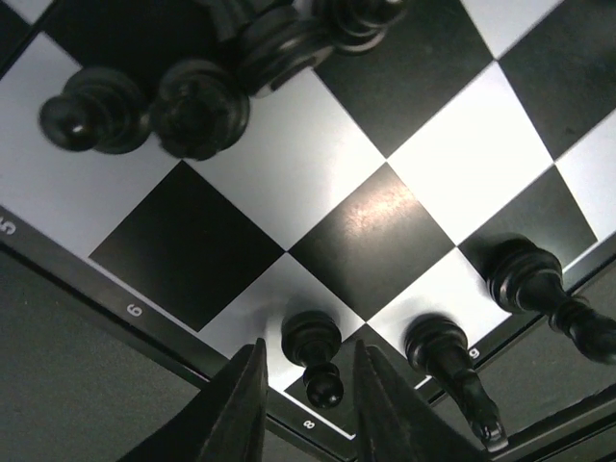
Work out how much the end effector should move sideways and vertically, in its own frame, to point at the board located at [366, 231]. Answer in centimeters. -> Move the gripper 1.3 cm to the right and 3.2 cm up.
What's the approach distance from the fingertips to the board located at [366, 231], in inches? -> The board located at [366, 231]: 0.5 in.
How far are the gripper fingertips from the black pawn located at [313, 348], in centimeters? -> roughly 0.4 cm
